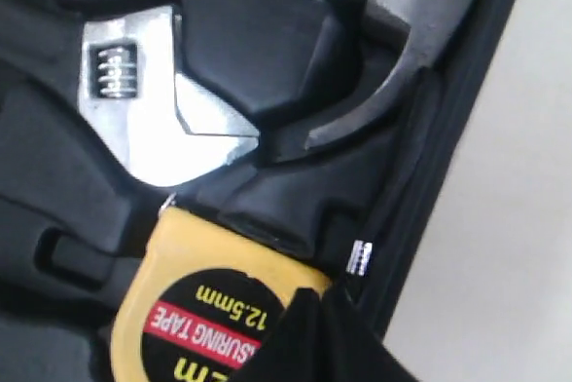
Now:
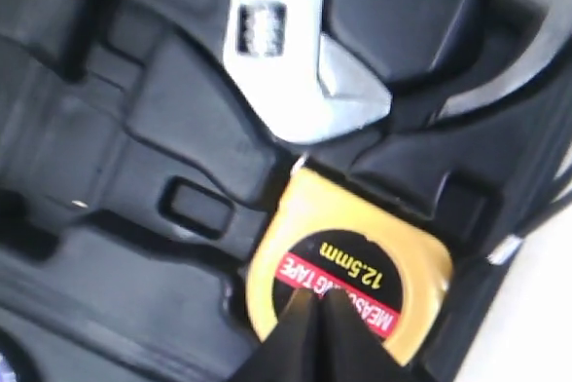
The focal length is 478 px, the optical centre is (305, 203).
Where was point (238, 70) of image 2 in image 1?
[95, 116]
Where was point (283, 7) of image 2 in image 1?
[135, 44]
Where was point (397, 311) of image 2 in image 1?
hidden
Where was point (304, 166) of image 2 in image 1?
[172, 207]
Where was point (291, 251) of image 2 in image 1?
[162, 300]
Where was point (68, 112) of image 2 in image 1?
out of view
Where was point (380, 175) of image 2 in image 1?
[255, 214]
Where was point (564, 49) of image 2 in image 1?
[430, 70]
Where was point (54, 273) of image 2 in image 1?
out of view
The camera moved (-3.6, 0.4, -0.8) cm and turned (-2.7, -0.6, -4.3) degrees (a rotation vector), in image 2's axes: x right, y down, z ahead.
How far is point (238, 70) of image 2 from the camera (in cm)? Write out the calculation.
Match in image 1: (95, 116)
Lens distortion: small
Corrected for the turn = (95, 116) rotated by (2.7, 0.6, 4.3) degrees = (107, 77)
Shift in x = 107 - 238 = -131 px
Pixels from centre = 107 - 305 = -198 px
Depth = (focal length * move right - pixels from centre * move ahead) / shift = (478 * (-3.6) - (-198) * (-0.8)) / (-131) = (-1720.8 - 158.4) / (-131) = -1879.2 / (-131) = 14.3 cm
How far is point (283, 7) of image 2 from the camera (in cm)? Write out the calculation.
Match in image 1: (135, 44)
Lens distortion: small
Corrected for the turn = (135, 44) rotated by (2.7, 0.6, 4.3) degrees = (151, 7)
Shift in x = 151 - 283 = -132 px
Pixels from centre = 151 - 305 = -154 px
Depth = (focal length * move right - pixels from centre * move ahead) / shift = (478 * (-3.6) - (-154) * (-0.8)) / (-132) = (-1720.8 - 123.2) / (-132) = -1844 / (-132) = 14.0 cm
